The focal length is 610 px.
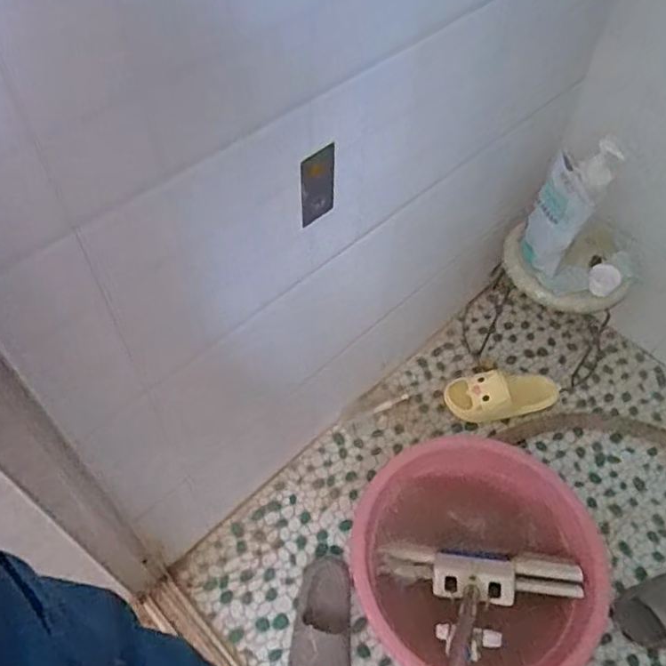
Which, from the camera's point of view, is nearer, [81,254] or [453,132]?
[81,254]

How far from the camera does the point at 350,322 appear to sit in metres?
1.131

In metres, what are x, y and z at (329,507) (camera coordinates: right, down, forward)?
(-0.007, 0.365, 1.281)

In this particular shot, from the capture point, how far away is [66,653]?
8.69 inches

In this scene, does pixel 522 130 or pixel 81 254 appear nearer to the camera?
pixel 81 254

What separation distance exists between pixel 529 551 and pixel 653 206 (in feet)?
2.495

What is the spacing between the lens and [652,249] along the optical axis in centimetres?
132.8

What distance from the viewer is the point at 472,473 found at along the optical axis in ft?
3.996

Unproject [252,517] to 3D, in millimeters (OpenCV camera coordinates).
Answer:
(-166, 382, 1270)

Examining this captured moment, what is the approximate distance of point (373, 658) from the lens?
3.708 ft

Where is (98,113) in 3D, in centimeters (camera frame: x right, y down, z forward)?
(-19.4, -18.1, 49.9)

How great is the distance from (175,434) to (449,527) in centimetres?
57.8

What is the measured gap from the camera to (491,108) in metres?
1.024

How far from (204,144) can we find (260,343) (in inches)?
14.29

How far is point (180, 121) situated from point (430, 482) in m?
0.875

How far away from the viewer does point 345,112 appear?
736mm

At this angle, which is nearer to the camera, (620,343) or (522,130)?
(522,130)

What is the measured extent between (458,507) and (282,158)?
2.601ft

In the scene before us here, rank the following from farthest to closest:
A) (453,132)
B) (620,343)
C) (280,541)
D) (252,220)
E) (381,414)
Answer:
1. (620,343)
2. (381,414)
3. (280,541)
4. (453,132)
5. (252,220)

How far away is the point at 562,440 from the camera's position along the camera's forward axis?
1395 mm

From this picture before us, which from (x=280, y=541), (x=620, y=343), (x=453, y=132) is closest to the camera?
(x=453, y=132)

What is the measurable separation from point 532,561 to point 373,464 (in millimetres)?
384

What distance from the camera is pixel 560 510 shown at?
1209 millimetres
